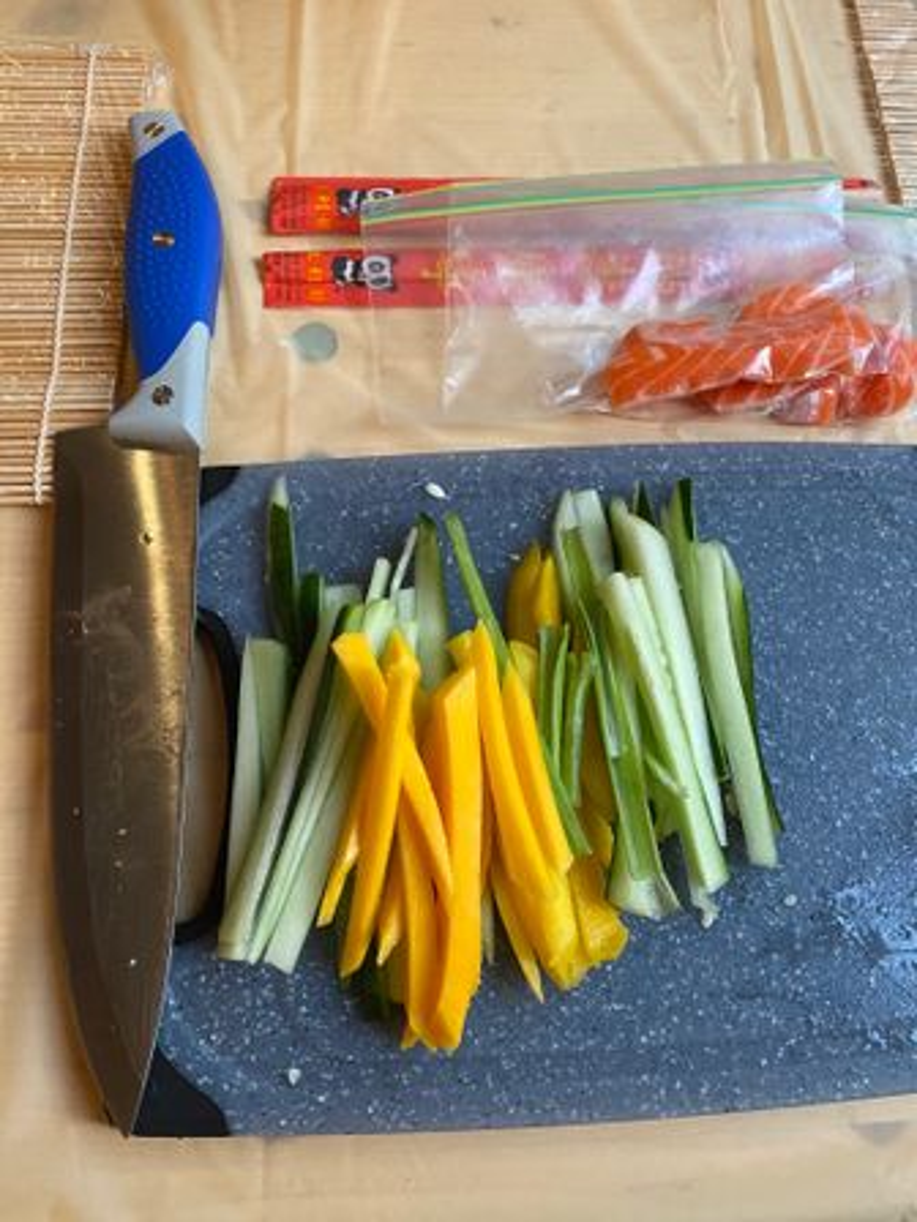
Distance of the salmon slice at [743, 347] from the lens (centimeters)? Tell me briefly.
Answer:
The depth of the salmon slice at [743, 347] is 68.5 cm.
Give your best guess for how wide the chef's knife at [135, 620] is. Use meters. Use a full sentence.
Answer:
To grasp the chef's knife at [135, 620], the gripper must open about 0.045 m.
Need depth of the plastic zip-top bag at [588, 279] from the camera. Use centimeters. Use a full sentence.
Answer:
Seen from the camera, the plastic zip-top bag at [588, 279] lies at a depth of 71.9 cm.
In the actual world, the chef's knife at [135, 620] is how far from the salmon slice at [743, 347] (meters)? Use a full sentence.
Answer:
The 3D distance between the chef's knife at [135, 620] and the salmon slice at [743, 347] comes to 0.236 m.
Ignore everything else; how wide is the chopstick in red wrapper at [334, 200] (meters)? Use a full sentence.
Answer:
To fit around the chopstick in red wrapper at [334, 200], the fingers should spread 0.021 m.
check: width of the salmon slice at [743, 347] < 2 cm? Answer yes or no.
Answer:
no
